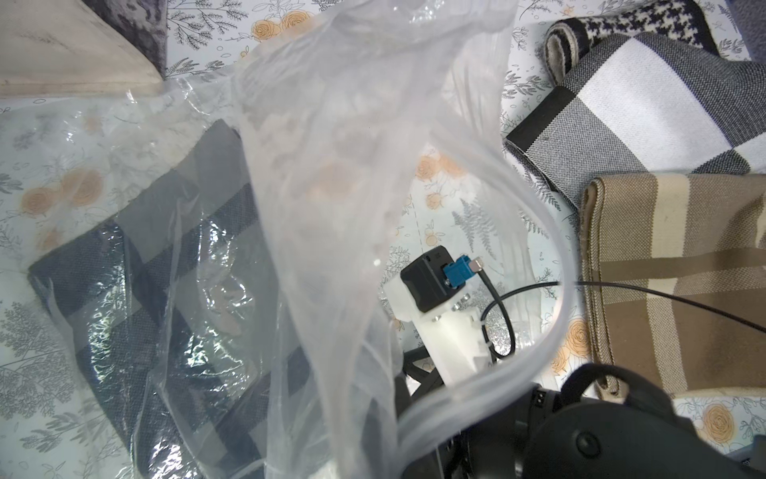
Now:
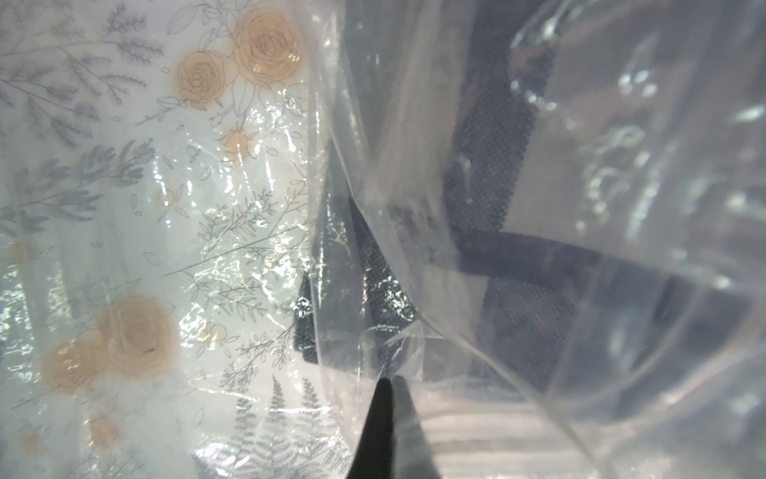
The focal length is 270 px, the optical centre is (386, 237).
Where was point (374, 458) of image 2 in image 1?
on the gripper
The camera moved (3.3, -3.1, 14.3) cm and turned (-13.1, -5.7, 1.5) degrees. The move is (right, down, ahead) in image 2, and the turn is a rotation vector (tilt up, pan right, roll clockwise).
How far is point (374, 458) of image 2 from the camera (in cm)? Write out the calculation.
In image 1: it moves with the camera, so can't triangulate
Depth ≈ 6.2 cm
